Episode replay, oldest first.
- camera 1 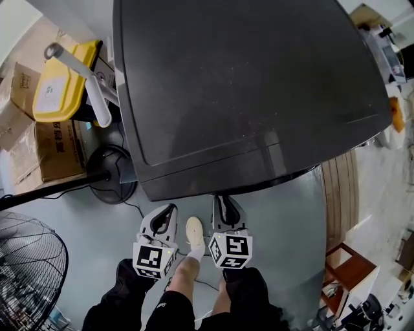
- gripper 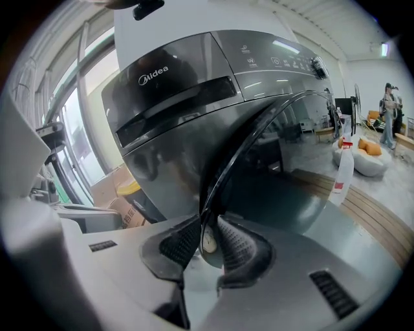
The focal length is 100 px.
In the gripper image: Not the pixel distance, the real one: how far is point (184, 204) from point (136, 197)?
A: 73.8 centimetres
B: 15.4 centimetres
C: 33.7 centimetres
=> A
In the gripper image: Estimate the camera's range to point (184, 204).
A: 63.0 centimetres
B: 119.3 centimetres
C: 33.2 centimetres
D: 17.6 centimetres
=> D
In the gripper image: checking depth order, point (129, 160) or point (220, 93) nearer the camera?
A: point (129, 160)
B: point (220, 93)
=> B
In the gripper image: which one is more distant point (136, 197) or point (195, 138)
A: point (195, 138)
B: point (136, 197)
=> B
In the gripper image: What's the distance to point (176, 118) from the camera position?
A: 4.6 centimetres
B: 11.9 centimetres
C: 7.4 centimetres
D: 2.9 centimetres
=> B
